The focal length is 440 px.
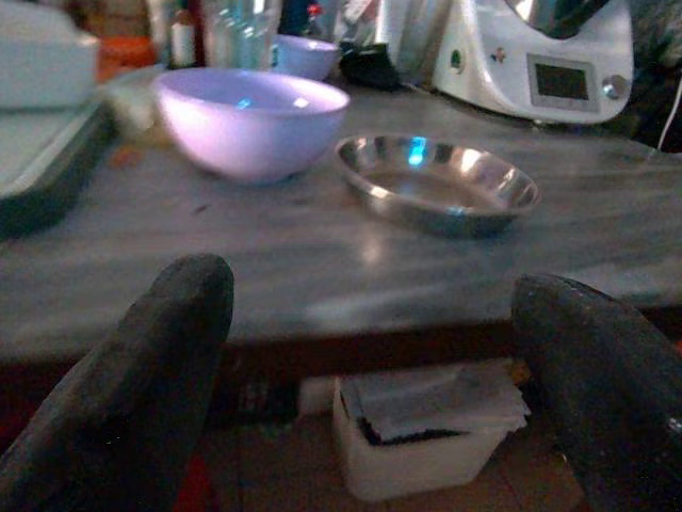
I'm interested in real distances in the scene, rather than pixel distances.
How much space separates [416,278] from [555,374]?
0.165 metres

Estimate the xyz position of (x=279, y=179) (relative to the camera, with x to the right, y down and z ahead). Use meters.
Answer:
(-0.048, -0.057, 0.323)

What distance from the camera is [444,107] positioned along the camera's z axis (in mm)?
685

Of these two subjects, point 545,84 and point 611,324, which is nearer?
point 611,324

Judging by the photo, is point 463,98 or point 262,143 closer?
point 262,143

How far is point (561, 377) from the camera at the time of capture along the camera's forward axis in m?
0.080

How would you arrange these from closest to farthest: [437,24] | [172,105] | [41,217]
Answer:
1. [41,217]
2. [172,105]
3. [437,24]

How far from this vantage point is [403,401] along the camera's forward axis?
757 millimetres

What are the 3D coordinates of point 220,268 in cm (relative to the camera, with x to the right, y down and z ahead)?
(-2.7, 0.2, 9.3)

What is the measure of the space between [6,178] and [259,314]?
0.162m

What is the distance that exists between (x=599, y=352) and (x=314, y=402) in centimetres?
88.4

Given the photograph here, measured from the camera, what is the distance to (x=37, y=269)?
0.208 metres

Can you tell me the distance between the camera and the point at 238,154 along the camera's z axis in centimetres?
28.8

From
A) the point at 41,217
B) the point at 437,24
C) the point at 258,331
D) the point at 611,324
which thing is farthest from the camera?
the point at 437,24

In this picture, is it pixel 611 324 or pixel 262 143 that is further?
pixel 262 143

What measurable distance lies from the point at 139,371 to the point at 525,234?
30.3 cm

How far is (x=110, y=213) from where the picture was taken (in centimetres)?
26.2

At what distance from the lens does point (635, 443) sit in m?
0.062

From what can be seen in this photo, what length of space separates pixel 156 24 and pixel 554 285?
2.290ft

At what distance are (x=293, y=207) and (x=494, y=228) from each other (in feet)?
0.450

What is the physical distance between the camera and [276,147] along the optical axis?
288 millimetres

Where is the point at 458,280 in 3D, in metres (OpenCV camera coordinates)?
(0.067, 0.013, 0.252)

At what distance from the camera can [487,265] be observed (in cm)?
27.1
